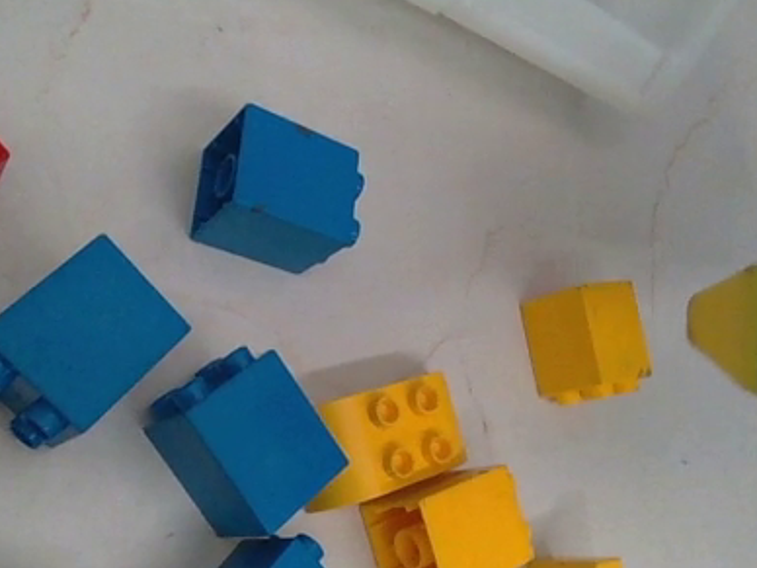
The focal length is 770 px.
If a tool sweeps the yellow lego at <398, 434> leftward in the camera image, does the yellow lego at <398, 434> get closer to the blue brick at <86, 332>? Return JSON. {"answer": "yes"}
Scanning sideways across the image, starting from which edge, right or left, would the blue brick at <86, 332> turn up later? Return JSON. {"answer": "right"}
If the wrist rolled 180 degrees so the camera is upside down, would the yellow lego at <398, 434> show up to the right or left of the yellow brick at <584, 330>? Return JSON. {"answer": "right"}
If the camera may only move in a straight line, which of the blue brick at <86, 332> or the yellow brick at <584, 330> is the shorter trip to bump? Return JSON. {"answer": "the blue brick"}
